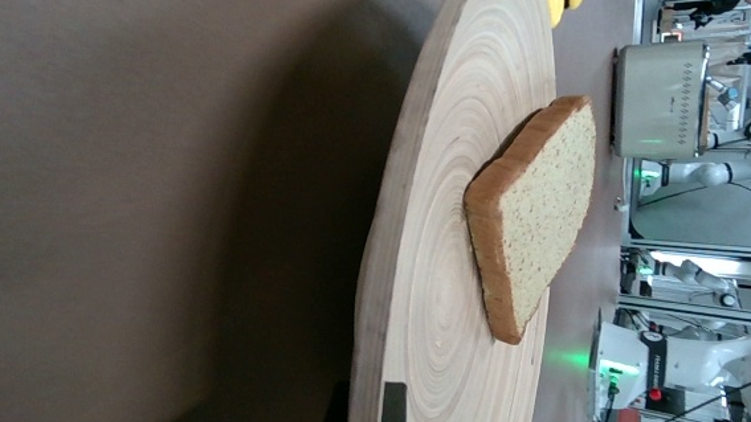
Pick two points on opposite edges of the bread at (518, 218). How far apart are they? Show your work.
Actual size: about 13.0 cm
Edge pixels: (481, 287), (586, 98)
Size in pixels = sqrt((586 - 481)^2 + (287 - 98)^2) = 216 px
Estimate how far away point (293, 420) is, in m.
0.177
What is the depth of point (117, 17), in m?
0.109
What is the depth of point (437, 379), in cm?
23.7
